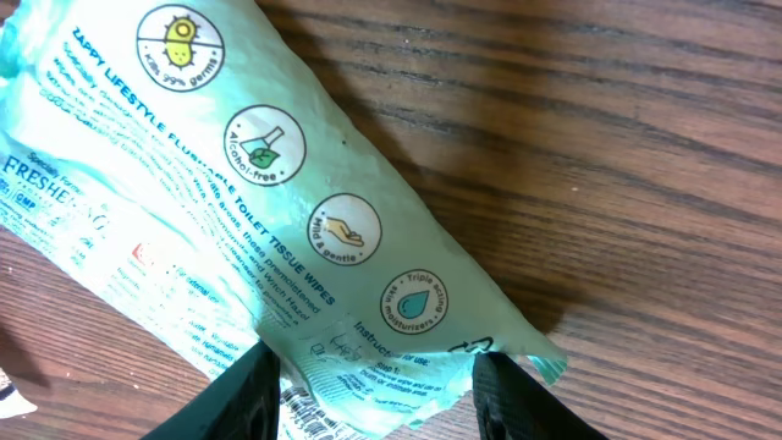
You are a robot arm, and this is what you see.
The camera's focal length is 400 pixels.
Which is the shorter reach from the fingertips, the green packet at (x=199, y=187) or the barcode?
Answer:
the barcode
